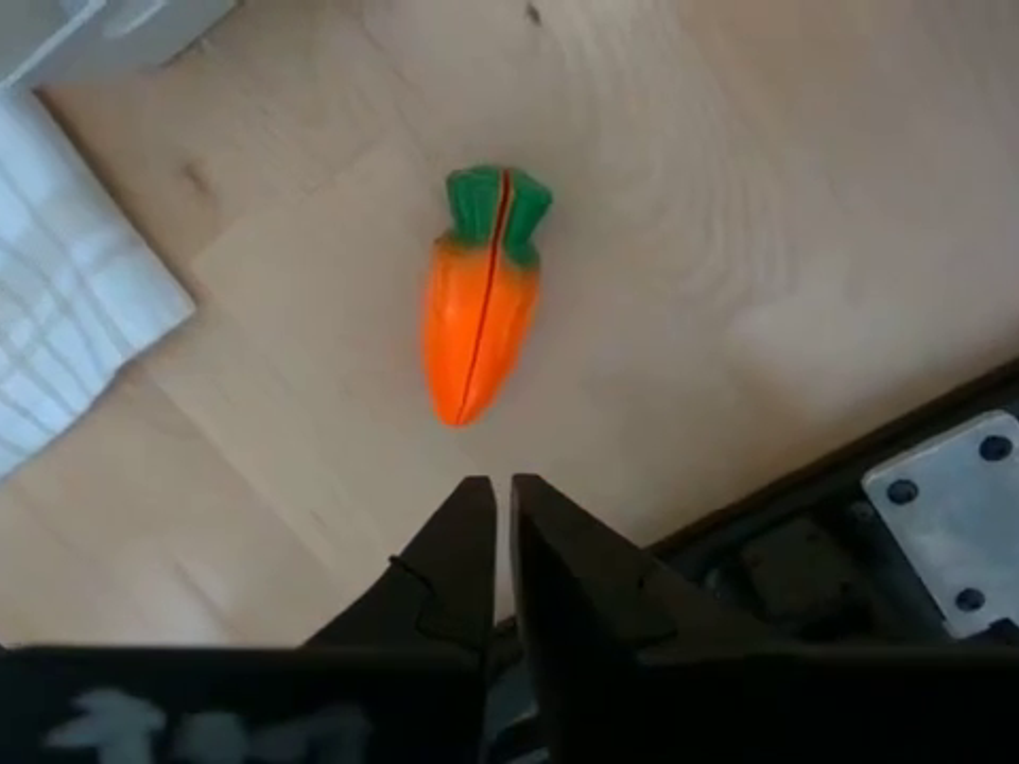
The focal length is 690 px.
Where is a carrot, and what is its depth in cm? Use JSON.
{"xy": [478, 325], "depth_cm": 21.7}
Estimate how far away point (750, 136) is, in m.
0.214
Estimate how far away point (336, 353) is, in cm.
25.9
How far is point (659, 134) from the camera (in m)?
0.217
